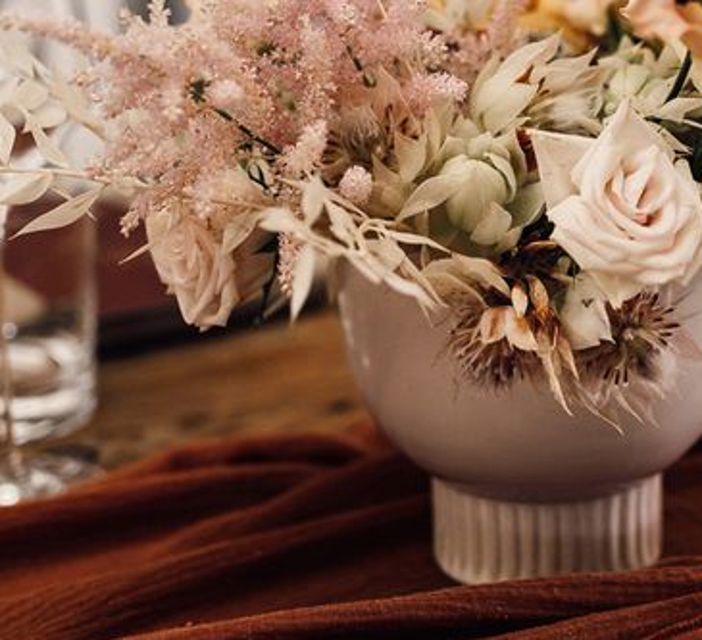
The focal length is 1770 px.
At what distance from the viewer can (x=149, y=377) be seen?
1.17 metres

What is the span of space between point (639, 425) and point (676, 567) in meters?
0.07

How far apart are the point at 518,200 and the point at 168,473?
0.33 metres

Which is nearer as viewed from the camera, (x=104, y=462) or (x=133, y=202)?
(x=133, y=202)

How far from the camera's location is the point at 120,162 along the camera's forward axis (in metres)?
0.71

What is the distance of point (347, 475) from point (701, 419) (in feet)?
0.65

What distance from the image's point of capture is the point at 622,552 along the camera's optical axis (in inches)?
32.2

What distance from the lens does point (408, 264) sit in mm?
671

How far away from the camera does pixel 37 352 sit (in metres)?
1.13

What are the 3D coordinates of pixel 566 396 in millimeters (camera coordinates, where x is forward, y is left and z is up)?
(733, -90, -32)

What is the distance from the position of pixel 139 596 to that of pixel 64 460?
25 cm

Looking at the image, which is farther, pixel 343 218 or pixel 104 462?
pixel 104 462

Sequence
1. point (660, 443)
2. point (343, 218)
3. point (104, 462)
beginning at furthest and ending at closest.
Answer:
point (104, 462) → point (660, 443) → point (343, 218)

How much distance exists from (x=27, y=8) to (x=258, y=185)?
0.29 m

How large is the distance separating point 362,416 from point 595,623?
1.17 feet

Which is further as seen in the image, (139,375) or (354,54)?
(139,375)

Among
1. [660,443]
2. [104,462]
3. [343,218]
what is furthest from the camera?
[104,462]

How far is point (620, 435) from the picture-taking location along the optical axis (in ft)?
2.51

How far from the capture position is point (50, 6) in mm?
958

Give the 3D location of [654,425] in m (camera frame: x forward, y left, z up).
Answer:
(0.77, -0.13, -0.05)

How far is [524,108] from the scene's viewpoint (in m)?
0.72

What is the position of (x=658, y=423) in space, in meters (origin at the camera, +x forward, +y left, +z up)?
(0.77, -0.14, -0.05)

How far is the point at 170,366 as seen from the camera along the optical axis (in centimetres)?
119
